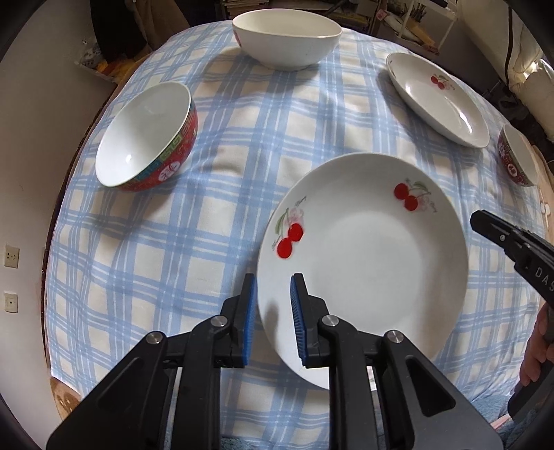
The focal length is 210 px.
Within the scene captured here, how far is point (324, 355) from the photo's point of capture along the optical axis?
2.57 inches

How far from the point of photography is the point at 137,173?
12.5cm

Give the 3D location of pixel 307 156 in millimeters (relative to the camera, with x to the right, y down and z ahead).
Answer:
(29, -62, 183)

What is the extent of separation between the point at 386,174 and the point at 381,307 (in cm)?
11.0

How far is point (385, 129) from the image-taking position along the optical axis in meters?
0.18

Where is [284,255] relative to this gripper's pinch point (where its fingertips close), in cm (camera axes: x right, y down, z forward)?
(0.7, -1.3, 1.8)

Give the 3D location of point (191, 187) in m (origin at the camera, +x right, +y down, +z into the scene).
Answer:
(-0.071, -0.032, 0.172)

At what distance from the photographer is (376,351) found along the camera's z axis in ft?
0.22

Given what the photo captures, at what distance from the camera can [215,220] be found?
16.8cm

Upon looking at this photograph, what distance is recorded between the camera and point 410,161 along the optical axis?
18.1 centimetres

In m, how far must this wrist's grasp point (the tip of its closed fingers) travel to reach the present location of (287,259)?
0.02

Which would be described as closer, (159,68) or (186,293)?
(186,293)

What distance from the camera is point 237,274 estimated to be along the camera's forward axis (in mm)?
164

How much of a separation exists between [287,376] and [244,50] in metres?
0.34

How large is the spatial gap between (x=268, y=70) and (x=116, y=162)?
0.20m

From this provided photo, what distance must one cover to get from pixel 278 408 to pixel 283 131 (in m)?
0.25

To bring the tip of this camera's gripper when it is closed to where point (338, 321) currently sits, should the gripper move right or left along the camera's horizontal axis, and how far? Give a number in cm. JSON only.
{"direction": "right", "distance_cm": 2.6}

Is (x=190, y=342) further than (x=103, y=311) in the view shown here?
No

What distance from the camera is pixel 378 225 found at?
16.5 cm

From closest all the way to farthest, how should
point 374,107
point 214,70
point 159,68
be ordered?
point 374,107 → point 214,70 → point 159,68

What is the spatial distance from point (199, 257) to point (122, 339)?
0.405 ft

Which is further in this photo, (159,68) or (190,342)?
(159,68)

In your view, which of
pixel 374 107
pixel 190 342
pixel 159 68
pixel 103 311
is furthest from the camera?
pixel 159 68

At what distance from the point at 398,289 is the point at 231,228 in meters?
0.15

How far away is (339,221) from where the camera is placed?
165 mm

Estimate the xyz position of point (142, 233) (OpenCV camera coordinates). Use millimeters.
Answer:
(-119, 8, 166)

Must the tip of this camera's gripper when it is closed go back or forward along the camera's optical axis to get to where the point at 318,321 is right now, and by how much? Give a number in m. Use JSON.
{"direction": "back", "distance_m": 0.051}
